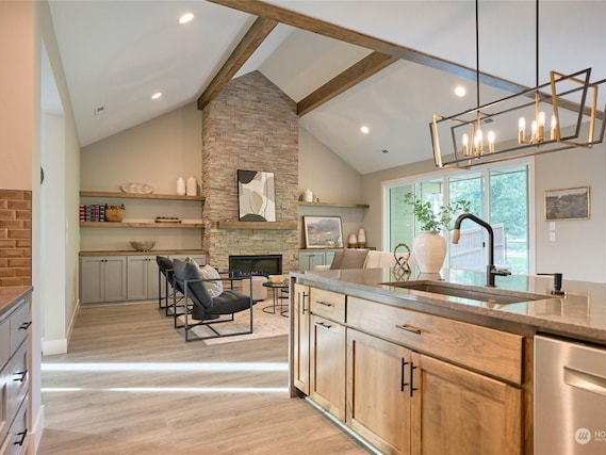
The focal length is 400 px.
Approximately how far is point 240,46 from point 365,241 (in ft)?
16.9

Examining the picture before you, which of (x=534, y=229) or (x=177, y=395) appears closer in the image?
(x=177, y=395)

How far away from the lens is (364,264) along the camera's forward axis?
666cm

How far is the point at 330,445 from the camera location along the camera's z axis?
2.16 m

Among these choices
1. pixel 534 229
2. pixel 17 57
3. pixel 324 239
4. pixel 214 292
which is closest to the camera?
pixel 17 57

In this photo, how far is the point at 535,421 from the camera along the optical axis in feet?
4.09

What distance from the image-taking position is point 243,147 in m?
7.36

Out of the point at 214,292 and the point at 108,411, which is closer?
the point at 108,411

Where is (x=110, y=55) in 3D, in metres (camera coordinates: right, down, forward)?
(-1.82, -1.62, 3.82)

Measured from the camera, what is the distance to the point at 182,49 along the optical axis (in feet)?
14.8

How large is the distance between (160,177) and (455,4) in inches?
227

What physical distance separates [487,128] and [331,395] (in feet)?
16.5

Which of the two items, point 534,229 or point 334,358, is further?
point 534,229

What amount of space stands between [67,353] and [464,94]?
5.65 m

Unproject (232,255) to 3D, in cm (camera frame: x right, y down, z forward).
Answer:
(-126, 50, 724)

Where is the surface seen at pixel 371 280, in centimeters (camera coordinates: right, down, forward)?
(38, 29, 220)

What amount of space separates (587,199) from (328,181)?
16.2ft

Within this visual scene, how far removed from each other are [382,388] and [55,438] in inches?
72.9

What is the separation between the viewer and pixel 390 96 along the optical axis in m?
6.28

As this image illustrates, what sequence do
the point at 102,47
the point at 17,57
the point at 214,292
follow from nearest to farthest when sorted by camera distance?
the point at 17,57
the point at 102,47
the point at 214,292

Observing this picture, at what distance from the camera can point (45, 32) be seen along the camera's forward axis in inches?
102

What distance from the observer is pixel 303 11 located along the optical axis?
9.40ft

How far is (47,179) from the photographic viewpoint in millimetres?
3891
